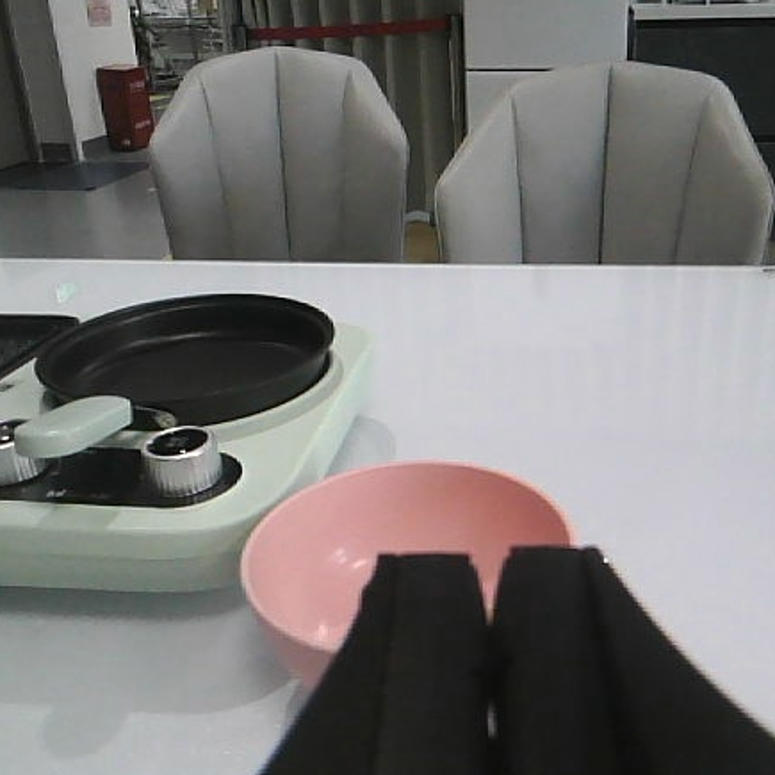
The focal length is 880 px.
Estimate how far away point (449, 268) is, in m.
0.903
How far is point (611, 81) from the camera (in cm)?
132.3
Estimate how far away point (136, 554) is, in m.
0.372
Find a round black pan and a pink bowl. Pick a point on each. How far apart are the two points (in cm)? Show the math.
Round black pan: pixel (221, 357), depth ≈ 54.9 cm
Pink bowl: pixel (309, 556), depth ≈ 37.7 cm
Gap in the image plane ≈ 12.4 cm
Depth gap = 54.9 - 37.7 = 17.2 cm
Total distance = √(gap in the image plane² + depth gap²) = √(12.4² + 17.2²) = 21.2 cm
